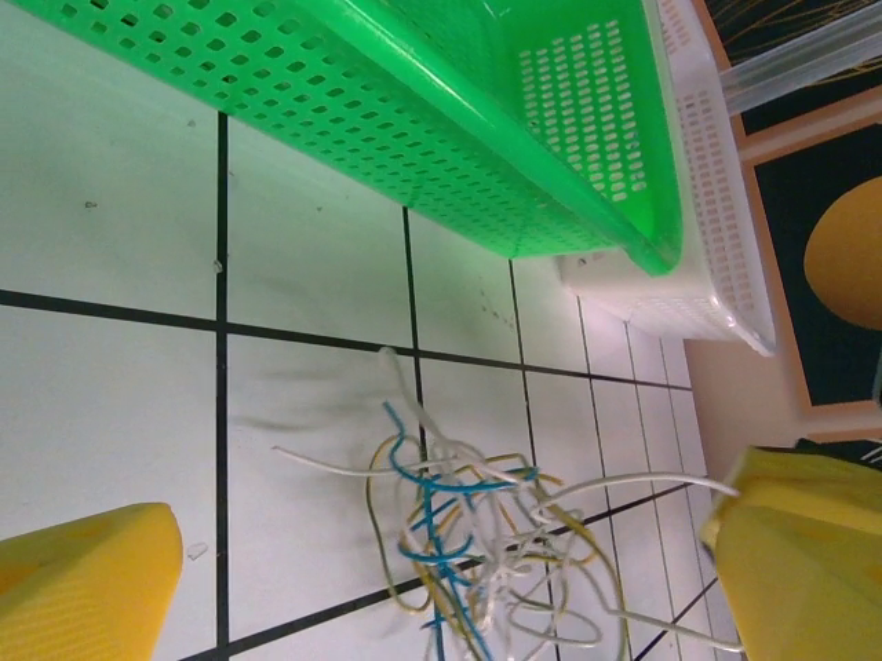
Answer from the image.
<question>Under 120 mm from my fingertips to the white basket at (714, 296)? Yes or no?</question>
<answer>No.</answer>
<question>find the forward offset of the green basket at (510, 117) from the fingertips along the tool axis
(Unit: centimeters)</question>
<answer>The green basket at (510, 117): 10.4 cm.</answer>
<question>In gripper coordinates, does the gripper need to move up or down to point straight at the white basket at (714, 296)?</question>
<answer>Go down.</answer>
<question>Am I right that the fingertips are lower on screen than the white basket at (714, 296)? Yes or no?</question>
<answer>Yes.</answer>
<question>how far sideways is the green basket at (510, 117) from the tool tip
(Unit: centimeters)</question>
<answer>1.9 cm right, more or less.</answer>
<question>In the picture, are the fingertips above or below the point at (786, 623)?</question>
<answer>In the picture, the fingertips are above the point at (786, 623).</answer>
